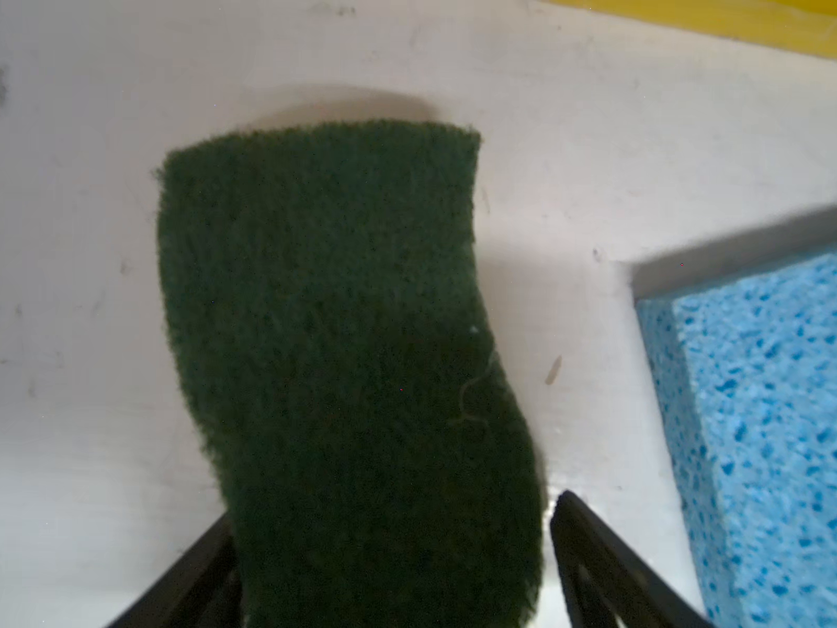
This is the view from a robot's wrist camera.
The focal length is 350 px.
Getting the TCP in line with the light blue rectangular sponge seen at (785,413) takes 9.5 centimeters to the right and 2.6 centimeters up.
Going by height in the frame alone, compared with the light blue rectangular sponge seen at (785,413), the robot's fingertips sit lower.
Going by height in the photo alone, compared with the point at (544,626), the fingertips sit higher.
